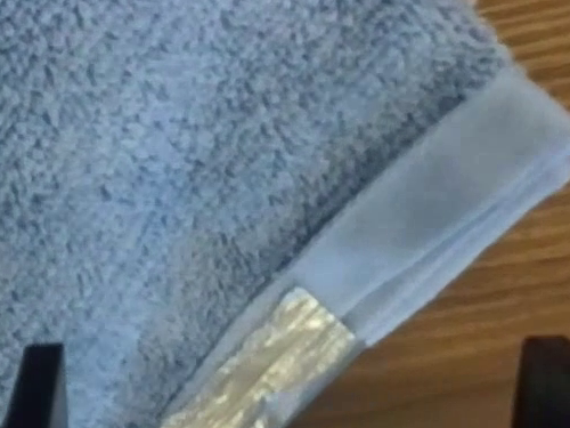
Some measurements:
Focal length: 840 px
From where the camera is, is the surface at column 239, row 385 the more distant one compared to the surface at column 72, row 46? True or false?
true
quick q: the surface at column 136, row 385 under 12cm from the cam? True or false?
false
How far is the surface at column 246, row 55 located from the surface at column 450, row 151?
4.7cm
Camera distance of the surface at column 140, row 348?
18.6cm
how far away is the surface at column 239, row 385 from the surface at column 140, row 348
2.6cm
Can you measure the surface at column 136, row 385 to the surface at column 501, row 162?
9.2cm
